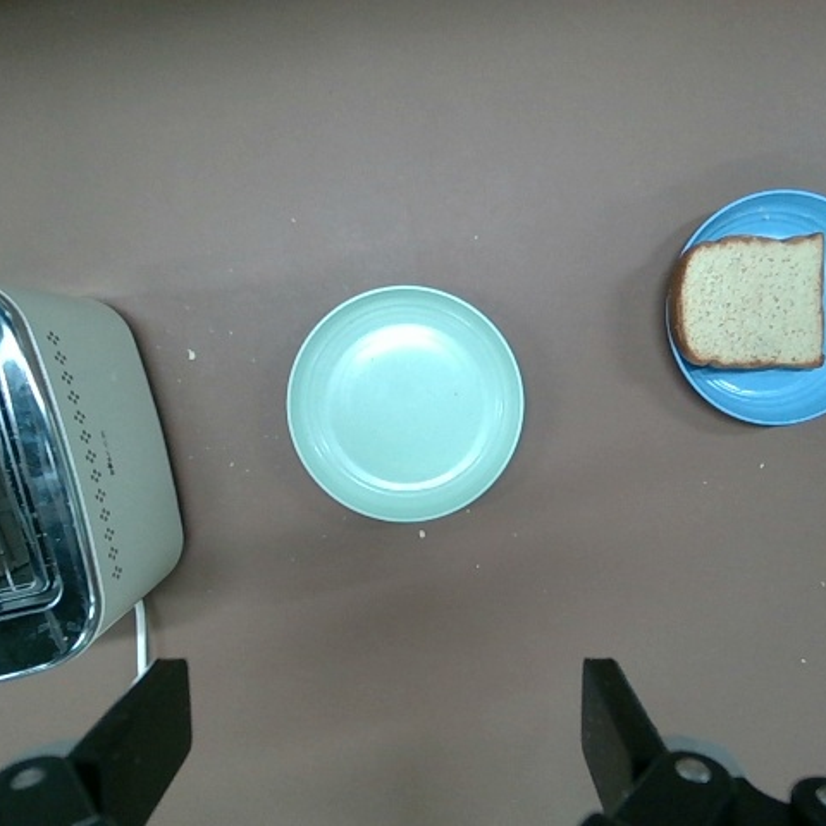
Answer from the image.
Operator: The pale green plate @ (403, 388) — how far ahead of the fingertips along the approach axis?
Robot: Around 16.4 inches to go.
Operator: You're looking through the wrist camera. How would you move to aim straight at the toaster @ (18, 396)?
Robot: Just 9.3 inches to the left and 2.2 inches up.
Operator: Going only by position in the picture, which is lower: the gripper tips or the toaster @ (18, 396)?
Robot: The gripper tips are lower in the picture.
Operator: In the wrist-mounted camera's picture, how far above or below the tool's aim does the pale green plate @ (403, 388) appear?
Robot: Offset is 2.1 inches up.
